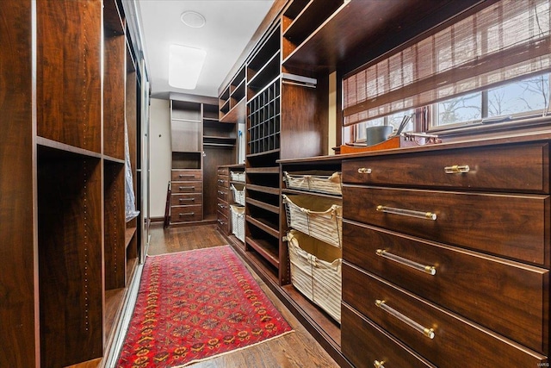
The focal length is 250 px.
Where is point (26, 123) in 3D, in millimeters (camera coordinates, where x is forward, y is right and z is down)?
(577, -575, -139)

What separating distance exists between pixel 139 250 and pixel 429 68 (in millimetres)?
2793

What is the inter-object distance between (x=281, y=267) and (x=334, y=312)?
622 mm

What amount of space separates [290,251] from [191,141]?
3.30m

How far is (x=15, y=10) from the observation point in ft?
1.82

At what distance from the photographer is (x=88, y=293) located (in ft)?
3.54

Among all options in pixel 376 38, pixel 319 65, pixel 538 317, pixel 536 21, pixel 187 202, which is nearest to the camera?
pixel 538 317

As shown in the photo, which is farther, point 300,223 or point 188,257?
point 188,257

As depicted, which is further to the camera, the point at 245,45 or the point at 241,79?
the point at 241,79

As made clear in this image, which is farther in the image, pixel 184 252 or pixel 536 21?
pixel 184 252

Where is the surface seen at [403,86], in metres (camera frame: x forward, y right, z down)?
(1.45, 0.74, -0.56)

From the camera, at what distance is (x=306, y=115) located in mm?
2047

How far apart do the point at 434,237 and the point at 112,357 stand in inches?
59.2

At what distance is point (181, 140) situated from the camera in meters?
4.38

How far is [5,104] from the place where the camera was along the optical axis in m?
0.56

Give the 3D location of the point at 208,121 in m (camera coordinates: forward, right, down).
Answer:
(4.88, -1.30, -1.21)

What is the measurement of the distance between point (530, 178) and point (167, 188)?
483 centimetres

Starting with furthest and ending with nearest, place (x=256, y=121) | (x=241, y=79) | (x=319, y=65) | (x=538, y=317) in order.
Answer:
1. (x=241, y=79)
2. (x=256, y=121)
3. (x=319, y=65)
4. (x=538, y=317)

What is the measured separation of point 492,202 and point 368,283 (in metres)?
0.57

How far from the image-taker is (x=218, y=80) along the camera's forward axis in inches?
153

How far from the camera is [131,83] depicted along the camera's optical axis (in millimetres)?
2285

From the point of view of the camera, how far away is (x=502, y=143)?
618 millimetres

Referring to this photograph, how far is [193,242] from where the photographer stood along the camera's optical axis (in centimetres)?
330
